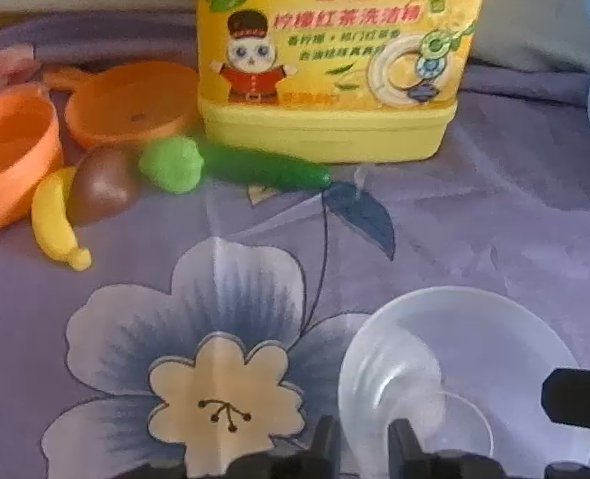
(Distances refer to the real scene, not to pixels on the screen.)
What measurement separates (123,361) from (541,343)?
0.173 meters

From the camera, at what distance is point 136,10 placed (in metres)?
0.331

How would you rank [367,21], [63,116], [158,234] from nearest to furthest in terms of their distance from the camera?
[367,21] → [158,234] → [63,116]

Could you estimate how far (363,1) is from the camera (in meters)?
0.232

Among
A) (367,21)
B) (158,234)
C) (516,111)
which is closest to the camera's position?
(367,21)

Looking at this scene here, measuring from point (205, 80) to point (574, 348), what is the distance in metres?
0.234

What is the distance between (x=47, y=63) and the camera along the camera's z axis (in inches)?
13.85

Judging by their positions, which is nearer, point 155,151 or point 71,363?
point 71,363

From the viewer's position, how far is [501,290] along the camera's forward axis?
25.0 centimetres

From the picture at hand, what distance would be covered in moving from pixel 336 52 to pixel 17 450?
0.769ft

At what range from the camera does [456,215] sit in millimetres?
285

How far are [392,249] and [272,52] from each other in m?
0.117

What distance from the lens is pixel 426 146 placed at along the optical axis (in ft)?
1.011

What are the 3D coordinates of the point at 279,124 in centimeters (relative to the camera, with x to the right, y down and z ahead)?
(-0.9, -6.2, 28.3)

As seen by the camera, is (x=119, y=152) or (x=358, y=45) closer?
(x=358, y=45)

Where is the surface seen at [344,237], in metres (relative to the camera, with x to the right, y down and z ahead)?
(0.026, -0.001, 0.272)

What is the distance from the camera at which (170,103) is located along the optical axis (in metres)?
0.318

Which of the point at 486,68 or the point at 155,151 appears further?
the point at 486,68

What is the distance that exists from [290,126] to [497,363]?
0.165 metres

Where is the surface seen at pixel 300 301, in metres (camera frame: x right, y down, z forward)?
(0.003, 0.028, 0.244)

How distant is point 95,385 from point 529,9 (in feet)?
1.267

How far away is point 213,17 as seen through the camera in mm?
242

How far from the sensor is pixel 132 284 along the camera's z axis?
248mm
